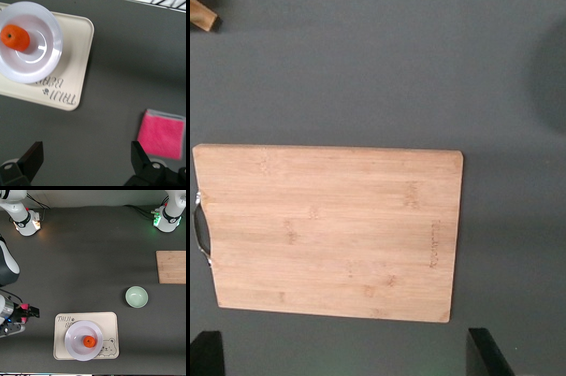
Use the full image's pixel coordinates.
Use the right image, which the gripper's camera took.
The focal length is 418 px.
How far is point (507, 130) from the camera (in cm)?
48.0
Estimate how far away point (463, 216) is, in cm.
52.2
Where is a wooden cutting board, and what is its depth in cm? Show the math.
Pixel: (333, 232)
Opposite edges: (208, 228), (457, 236)
Span in the image = √((457 − 208)² + (236 − 228)²) = 249 px
Actual span ≈ 32.6 cm
Distance from the camera = focal length × actual span ÷ span in the image = 418 × 32.6 ÷ 249 = 54.7 cm
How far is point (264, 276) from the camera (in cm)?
57.2
